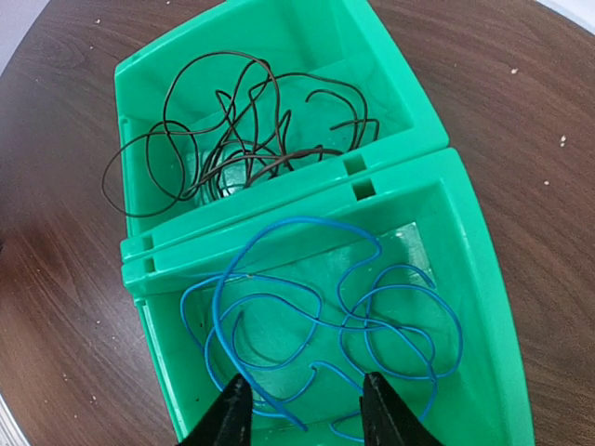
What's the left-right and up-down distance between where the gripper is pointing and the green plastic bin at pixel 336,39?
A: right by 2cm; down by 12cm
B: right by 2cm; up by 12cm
B

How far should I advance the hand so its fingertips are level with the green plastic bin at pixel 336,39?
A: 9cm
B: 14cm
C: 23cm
B

